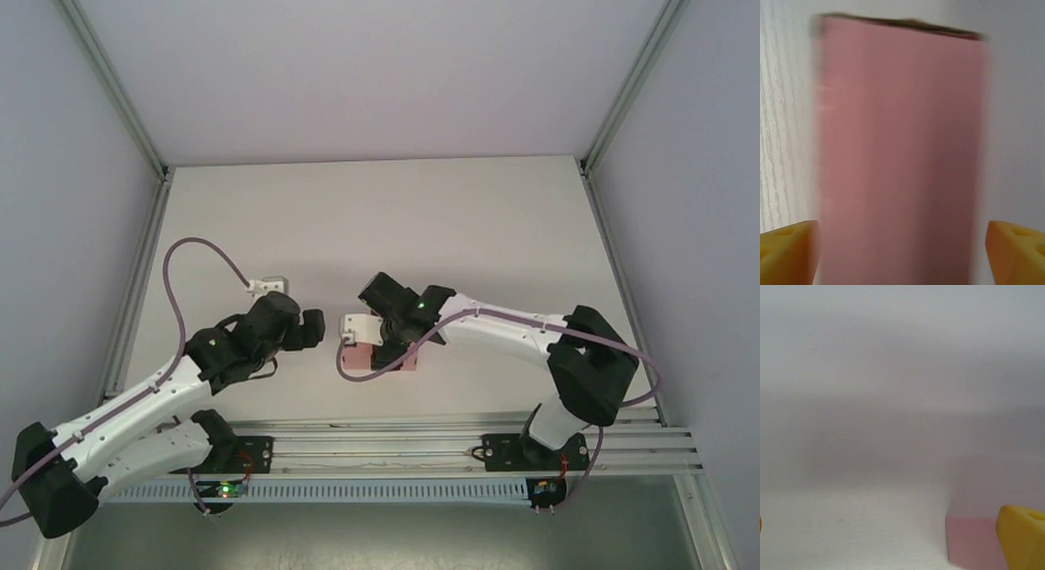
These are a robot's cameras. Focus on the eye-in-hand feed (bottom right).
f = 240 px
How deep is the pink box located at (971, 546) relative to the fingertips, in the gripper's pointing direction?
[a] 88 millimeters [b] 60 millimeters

[a] 88 millimeters

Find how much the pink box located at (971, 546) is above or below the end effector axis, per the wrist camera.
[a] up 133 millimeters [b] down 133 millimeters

[b] down 133 millimeters

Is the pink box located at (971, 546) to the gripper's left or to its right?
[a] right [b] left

[a] right

